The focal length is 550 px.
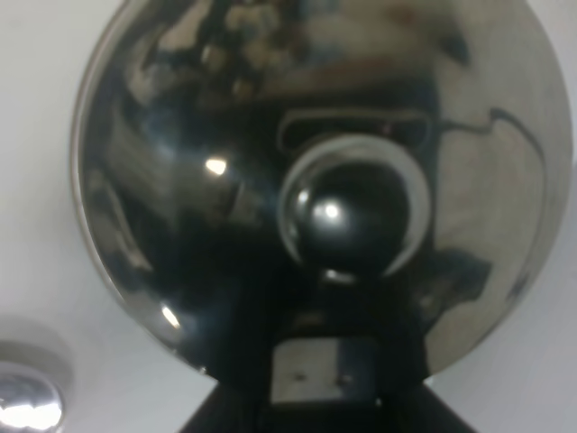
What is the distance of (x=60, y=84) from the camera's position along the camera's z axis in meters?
0.16

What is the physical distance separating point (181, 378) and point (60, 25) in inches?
7.39

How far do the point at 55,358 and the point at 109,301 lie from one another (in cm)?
3.4

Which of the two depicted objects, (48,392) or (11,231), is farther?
(48,392)

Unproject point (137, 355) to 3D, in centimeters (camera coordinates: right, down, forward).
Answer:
(-7.1, 6.4, 25.5)

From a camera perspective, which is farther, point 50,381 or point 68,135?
point 50,381

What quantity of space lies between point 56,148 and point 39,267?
49 mm

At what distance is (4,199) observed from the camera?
0.575 feet

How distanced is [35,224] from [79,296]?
0.04m

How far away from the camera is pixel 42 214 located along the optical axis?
18.5 cm

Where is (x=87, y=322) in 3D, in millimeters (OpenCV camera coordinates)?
(-83, 43, 226)

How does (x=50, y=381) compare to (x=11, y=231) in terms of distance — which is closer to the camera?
(x=11, y=231)

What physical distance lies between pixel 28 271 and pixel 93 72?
0.08 metres

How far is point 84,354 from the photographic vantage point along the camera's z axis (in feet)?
0.78

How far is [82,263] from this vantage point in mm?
206

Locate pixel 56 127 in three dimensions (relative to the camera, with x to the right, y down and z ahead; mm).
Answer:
(-72, -27, 169)

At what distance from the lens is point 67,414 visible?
254mm

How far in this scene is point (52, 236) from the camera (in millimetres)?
192

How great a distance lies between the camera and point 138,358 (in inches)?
10.09

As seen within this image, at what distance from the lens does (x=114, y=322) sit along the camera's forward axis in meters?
0.23
